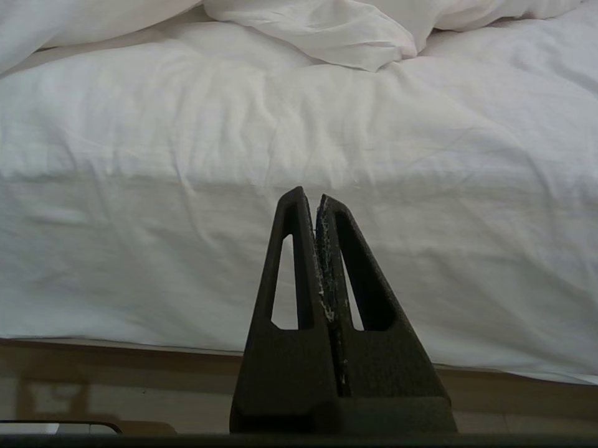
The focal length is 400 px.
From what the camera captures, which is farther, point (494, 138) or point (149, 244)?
point (149, 244)

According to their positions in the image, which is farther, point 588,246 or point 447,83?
point 447,83

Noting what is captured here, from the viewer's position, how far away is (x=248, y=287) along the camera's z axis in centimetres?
37.6

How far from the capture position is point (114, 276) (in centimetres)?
38.9

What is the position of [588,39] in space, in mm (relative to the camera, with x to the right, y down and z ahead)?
(310, -198, 437)

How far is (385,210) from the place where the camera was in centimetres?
32.3

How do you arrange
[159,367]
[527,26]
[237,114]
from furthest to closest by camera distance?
[159,367], [527,26], [237,114]

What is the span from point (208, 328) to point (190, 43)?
0.306 meters

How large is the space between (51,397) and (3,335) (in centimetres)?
33.3

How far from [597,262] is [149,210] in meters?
0.366

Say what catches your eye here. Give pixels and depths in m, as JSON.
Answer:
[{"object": "beige floor", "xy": [72, 386], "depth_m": 0.705}]

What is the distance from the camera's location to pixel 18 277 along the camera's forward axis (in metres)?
0.407

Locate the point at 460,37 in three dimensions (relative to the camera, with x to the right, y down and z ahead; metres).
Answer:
(0.177, -0.204, 0.444)

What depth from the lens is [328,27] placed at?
1.272 feet

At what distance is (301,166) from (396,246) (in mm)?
102

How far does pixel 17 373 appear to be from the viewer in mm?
720

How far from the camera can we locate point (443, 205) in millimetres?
318

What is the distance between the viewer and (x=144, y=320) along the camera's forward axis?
41.8cm
